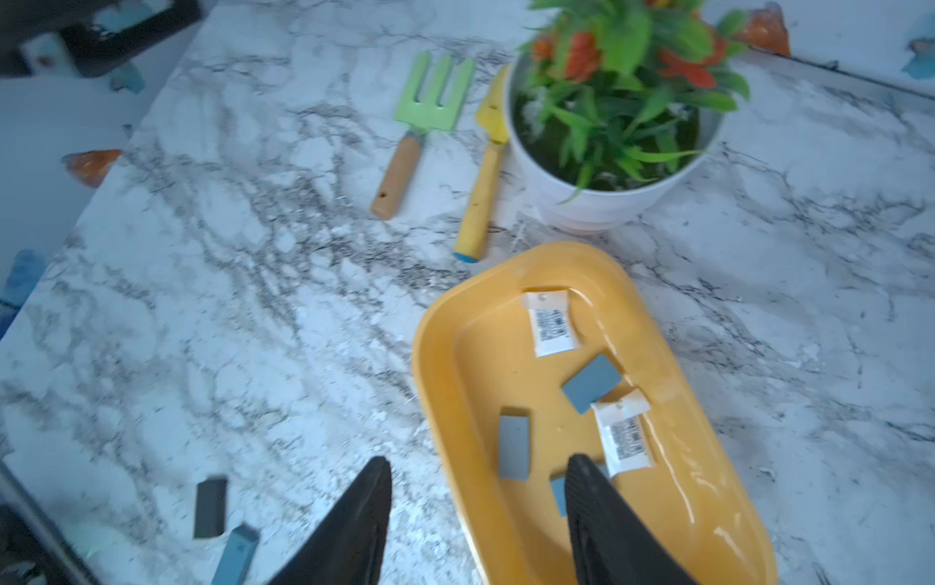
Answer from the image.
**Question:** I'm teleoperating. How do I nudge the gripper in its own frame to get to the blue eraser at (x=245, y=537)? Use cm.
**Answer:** Left by 20.5 cm, down by 23.0 cm, forward by 10.7 cm.

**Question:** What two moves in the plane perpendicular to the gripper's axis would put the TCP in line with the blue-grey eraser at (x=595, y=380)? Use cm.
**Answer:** Right by 9.9 cm, down by 9.0 cm.

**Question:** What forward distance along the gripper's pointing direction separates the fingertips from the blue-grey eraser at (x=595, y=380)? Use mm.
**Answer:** Approximately 144 mm.

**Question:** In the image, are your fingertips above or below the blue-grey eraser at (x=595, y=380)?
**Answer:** Below.

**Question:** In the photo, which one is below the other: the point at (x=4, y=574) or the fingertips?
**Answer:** The point at (x=4, y=574).

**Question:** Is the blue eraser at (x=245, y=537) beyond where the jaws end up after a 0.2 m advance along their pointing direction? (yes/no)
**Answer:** No.

